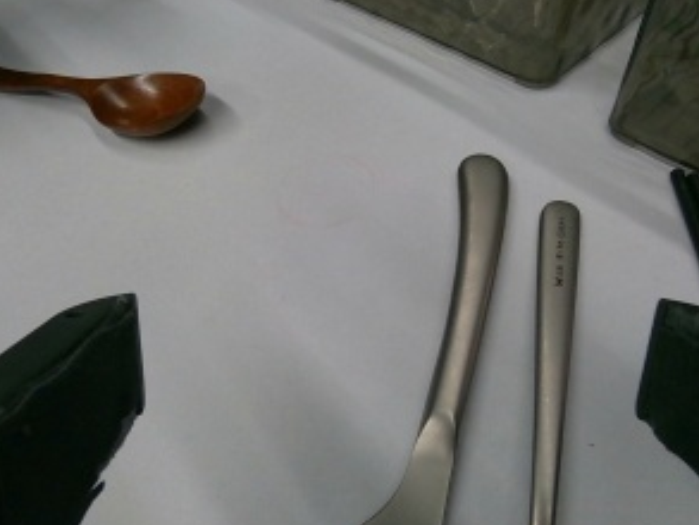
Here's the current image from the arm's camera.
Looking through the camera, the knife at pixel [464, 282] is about 17.0 centimetres away.
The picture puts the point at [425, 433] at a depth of 14.3 centimetres.
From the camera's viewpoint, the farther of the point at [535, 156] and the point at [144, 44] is the point at [144, 44].
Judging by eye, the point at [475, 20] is 22.6 centimetres from the camera.
